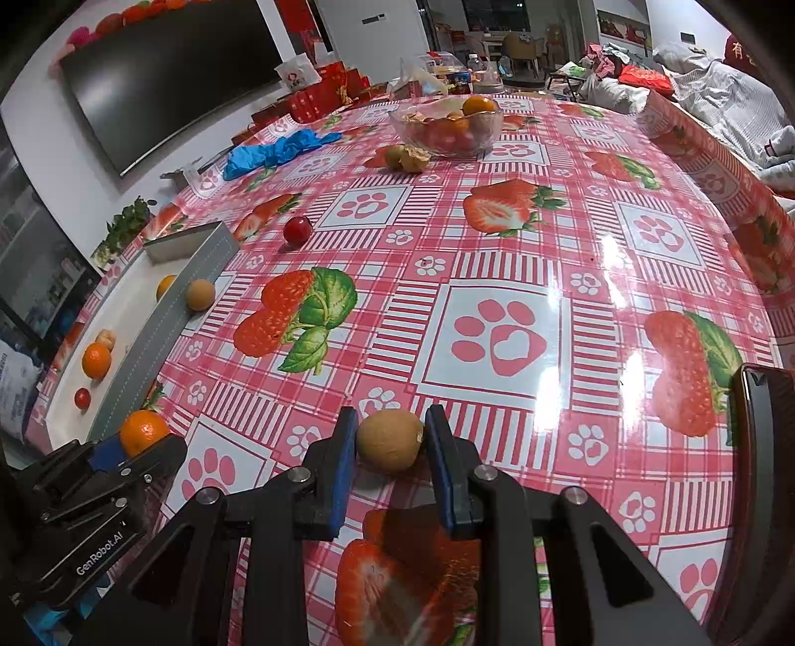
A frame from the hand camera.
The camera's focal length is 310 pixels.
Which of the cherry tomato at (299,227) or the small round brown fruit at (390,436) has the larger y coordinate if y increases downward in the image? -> the small round brown fruit
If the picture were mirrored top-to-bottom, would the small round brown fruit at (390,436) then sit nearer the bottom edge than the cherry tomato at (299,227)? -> no
